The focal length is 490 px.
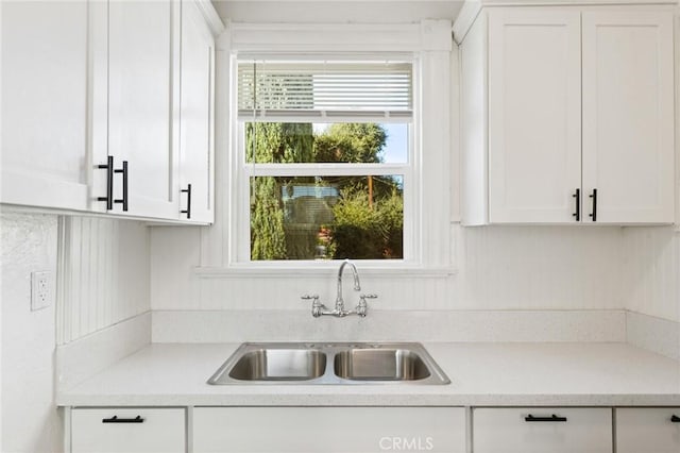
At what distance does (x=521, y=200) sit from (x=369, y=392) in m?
0.95

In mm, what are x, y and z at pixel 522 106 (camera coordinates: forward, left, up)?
(1912, -711, 467)

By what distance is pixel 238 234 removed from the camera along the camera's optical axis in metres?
2.38

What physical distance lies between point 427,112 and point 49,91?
1.65 m

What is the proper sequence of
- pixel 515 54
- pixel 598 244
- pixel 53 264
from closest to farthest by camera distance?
1. pixel 53 264
2. pixel 515 54
3. pixel 598 244

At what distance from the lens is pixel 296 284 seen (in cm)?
226

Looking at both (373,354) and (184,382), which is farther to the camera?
(373,354)

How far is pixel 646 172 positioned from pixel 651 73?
387 millimetres

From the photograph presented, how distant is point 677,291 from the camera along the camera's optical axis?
195 cm

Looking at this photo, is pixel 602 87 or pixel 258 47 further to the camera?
pixel 258 47

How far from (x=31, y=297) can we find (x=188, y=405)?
56 centimetres

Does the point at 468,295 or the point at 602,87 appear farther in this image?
the point at 468,295

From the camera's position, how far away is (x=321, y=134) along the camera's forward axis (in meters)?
2.42

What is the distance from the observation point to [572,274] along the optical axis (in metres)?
2.26

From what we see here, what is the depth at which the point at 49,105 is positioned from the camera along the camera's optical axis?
0.98 m

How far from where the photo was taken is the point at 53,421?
149 centimetres

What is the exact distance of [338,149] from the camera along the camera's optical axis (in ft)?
7.94

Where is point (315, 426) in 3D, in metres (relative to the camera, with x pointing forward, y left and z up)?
(1.55, 0.08, -0.63)

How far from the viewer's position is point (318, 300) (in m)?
2.22

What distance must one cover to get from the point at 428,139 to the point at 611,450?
1.40 metres

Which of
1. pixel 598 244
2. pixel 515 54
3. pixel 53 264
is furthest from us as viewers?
pixel 598 244

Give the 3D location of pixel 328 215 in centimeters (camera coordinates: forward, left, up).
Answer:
(240, 5, 5)

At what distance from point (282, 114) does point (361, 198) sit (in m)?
0.56
